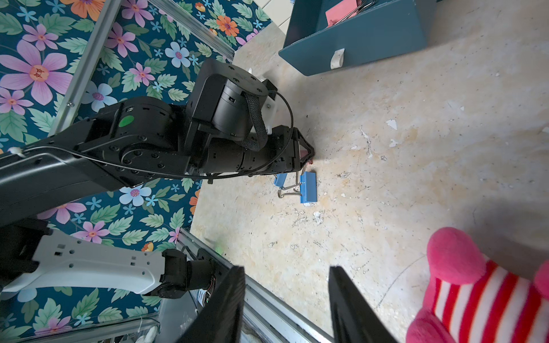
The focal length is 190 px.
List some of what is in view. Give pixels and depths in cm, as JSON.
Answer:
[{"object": "fuzzy pink-and-red striped plush toy", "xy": [475, 296], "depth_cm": 14.5}]

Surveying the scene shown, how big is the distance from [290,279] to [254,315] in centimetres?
11.4

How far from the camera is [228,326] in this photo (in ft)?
0.229

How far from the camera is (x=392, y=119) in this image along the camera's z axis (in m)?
0.280

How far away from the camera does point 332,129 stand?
0.351m

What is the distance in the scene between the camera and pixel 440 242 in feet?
0.511

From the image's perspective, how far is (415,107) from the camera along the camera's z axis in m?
0.262

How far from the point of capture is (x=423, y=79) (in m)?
0.264

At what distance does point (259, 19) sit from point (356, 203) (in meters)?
0.734

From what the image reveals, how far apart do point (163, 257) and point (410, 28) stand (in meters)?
0.553

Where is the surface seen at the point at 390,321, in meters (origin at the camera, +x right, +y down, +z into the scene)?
(0.126, 0.171, 0.226)

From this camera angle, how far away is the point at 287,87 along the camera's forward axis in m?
0.477

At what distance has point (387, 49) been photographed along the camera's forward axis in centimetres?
24.2

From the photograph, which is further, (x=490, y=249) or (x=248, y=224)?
(x=248, y=224)

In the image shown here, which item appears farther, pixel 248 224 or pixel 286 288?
pixel 248 224

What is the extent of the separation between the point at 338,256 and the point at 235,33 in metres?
0.865

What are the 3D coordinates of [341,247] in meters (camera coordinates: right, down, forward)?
(0.088, 0.113, 0.287)

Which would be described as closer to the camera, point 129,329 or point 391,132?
point 391,132
